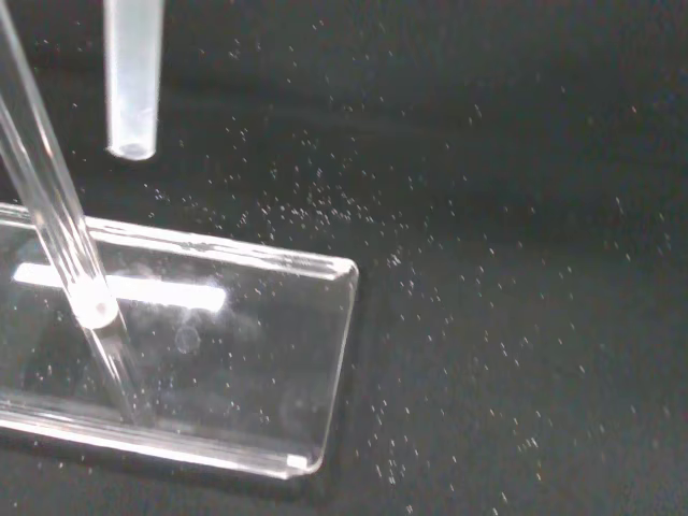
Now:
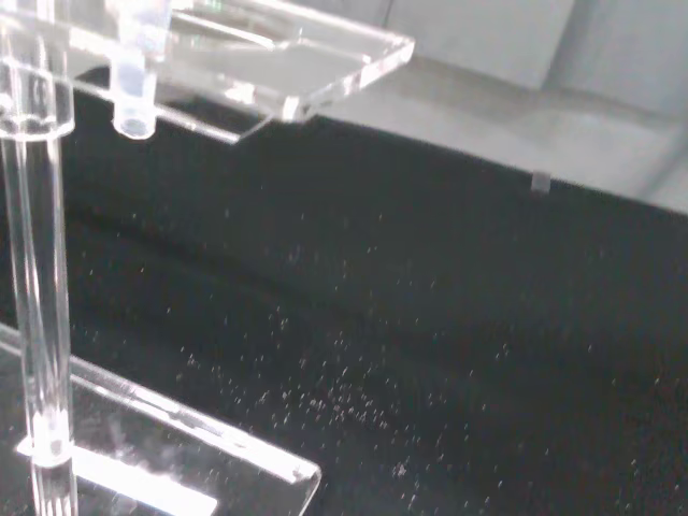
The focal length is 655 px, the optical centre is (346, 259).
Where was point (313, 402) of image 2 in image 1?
[328, 199]
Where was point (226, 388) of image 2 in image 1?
[239, 207]
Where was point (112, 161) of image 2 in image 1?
out of view
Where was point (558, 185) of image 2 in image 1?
out of view
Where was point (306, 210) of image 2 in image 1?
out of view
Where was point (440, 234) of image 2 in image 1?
out of view
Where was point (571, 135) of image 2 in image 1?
out of view
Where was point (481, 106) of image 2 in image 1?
out of view
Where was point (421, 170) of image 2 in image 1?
out of view
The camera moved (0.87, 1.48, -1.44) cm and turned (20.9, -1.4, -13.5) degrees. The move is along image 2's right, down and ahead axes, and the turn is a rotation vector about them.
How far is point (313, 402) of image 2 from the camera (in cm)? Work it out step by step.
In image 1: (328, 199)
Lens distortion: small
Corrected for the turn = (328, 199) rotated by (-20.9, 1.4, 13.5) degrees = (330, 440)
Disparity in y = 440 − 402 = 38 px
Pixels from centre = 440 − 259 = 181 px
Depth = (focal length × move down − pixels from centre × move ahead) / disparity = (655 × 1.48 − 181 × (-1.44)) / 38 = (969.4 − (-260.64)) / 38 = 1230.04 / 38 = 32.4 cm
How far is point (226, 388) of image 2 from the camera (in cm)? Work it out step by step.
In image 1: (239, 207)
Lens distortion: small
Corrected for the turn = (239, 207) rotated by (-20.9, 1.4, 13.5) degrees = (239, 426)
Disparity in y = 426 − 388 = 38 px
Pixels from centre = 426 − 259 = 167 px
Depth = (focal length × move down − pixels from centre × move ahead) / disparity = (655 × 1.48 − 167 × (-1.44)) / 38 = (969.4 − (-240.48)) / 38 = 1209.88 / 38 = 31.8 cm
